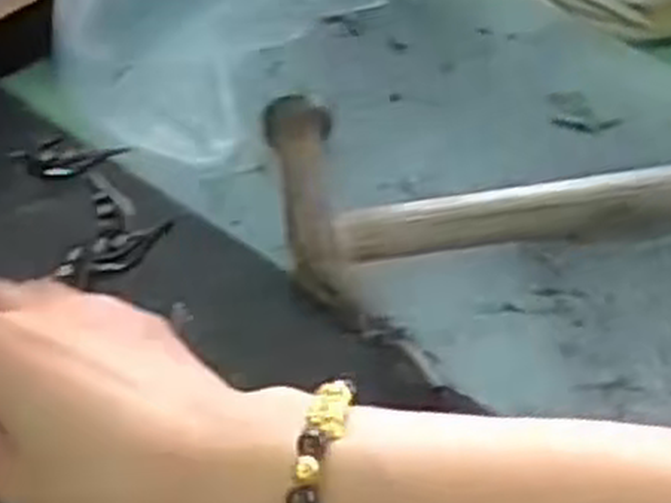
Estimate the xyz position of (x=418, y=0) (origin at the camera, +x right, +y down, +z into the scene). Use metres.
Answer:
(0.041, -0.122, 0.495)

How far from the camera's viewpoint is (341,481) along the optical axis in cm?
28.2

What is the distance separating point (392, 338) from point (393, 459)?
0.282ft

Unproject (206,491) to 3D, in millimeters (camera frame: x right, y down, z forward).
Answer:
(-36, 66, 287)

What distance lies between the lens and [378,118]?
445 mm

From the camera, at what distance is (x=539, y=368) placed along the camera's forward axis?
0.382 m

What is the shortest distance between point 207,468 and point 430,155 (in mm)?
195

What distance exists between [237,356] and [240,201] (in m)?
0.073

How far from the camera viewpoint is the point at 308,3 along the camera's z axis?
43.7cm

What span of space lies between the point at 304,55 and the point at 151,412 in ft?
0.723

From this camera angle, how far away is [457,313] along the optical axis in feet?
1.298

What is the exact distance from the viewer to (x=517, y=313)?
1.296 ft

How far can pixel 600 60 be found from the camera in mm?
471

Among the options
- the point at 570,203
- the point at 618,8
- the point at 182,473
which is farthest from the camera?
the point at 618,8

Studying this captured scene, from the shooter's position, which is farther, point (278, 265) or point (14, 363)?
point (278, 265)

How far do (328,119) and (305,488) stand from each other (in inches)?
7.42

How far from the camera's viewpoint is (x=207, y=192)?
1.387 feet

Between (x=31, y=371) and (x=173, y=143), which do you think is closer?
(x=31, y=371)

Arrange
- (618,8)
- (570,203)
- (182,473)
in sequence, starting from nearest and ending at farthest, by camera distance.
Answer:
(182,473), (570,203), (618,8)

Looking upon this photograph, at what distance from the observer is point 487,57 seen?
47.2 cm

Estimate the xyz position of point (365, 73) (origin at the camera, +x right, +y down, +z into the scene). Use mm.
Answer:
(14, -81, 463)

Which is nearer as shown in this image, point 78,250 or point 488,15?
point 78,250

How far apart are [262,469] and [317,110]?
177 mm
